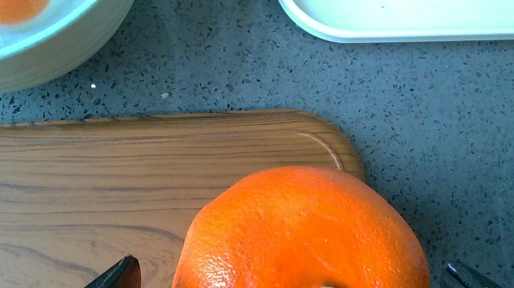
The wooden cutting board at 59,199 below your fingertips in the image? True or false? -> False.
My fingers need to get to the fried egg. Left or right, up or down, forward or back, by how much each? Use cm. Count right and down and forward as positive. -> -10.3, -6.1, 8.1
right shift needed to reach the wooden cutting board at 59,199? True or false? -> False.
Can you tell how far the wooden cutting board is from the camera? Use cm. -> 14.8
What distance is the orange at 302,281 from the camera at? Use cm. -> 9.0
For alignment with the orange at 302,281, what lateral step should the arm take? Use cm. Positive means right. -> 0.3
